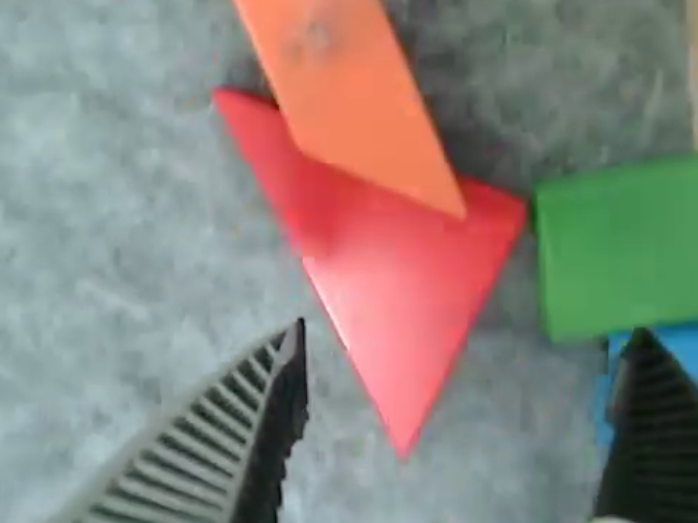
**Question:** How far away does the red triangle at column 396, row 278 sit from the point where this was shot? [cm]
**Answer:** The camera is 13.9 cm from the red triangle at column 396, row 278.

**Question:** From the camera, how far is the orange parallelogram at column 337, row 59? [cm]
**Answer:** 12.5 cm, roughly.

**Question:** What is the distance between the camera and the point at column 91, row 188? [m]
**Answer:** Its depth is about 0.147 m.

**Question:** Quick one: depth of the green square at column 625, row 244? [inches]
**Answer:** It's 5.4 in away.

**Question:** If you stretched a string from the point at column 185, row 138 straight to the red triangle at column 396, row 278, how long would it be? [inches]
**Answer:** Best guess: 2.1 in.

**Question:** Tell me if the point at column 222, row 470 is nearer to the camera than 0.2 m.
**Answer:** Yes

